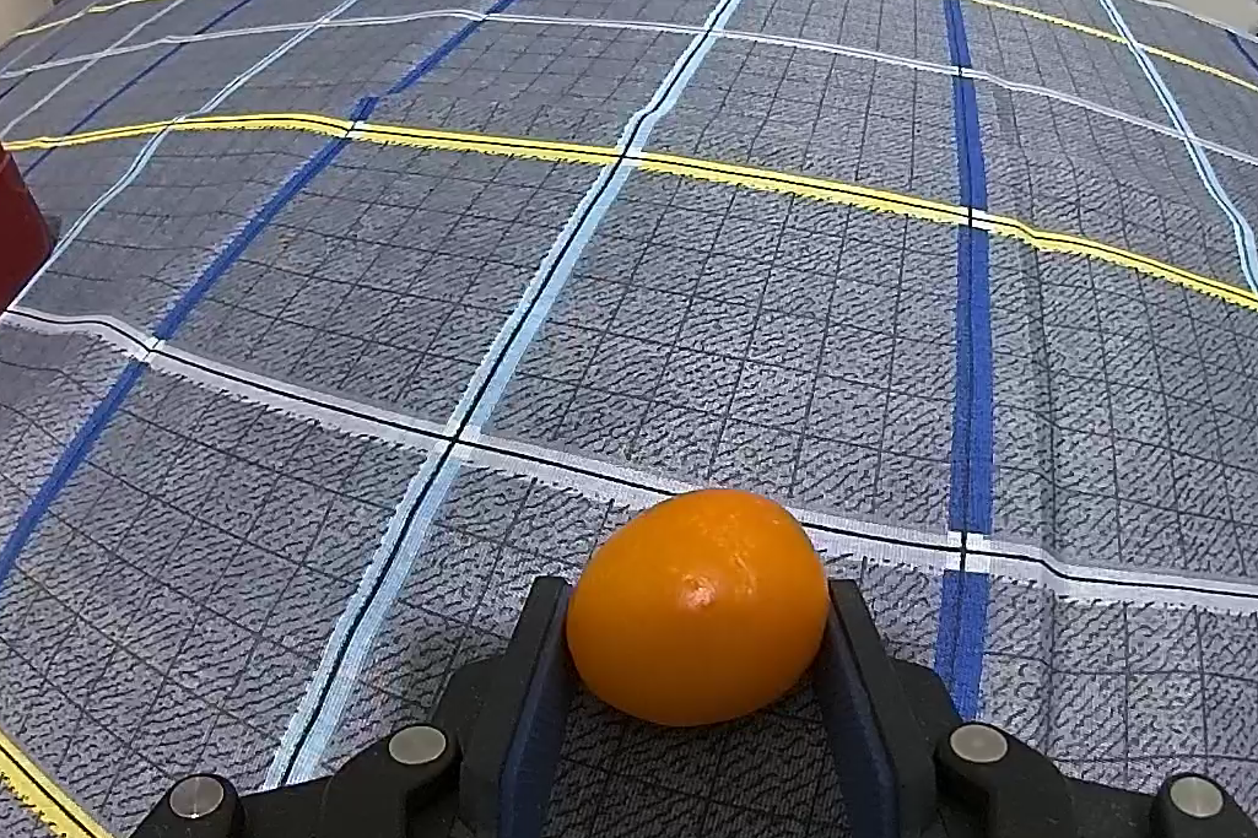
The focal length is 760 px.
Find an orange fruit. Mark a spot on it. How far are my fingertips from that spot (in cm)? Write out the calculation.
Where the fingertips would meet: pixel (695, 617), depth ~ 12.9 cm
Orange fruit: pixel (698, 609), depth ~ 9.6 cm
Ahead = object depth - fingertip depth = 9.6 - 12.9 = -3.3 cm
Right of the fingertips ~ 0.0 cm
Down from the fingertips ~ -1.0 cm
Total distance = sqrt(ahead**2 + right**2 + down**2) = sqrt((-3.3)**2 + 0.0**2 + (-1.0)**2) = 3.4 cm
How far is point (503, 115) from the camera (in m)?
0.235
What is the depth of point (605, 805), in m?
0.105
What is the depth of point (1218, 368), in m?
0.164
